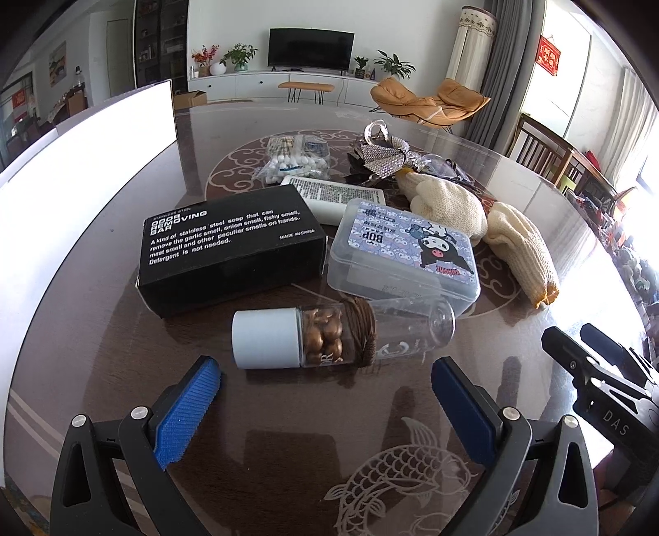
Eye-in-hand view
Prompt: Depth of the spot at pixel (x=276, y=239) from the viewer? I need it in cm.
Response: 12.1 centimeters

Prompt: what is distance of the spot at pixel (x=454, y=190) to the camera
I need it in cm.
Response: 15.9 centimeters

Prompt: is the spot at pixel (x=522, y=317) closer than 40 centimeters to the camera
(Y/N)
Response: Y

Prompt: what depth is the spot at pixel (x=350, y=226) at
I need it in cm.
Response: 13.7 centimeters

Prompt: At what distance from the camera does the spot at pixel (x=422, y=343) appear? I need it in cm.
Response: 11.2 centimeters

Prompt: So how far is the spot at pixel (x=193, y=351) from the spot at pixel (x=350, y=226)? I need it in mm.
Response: 106 millimeters

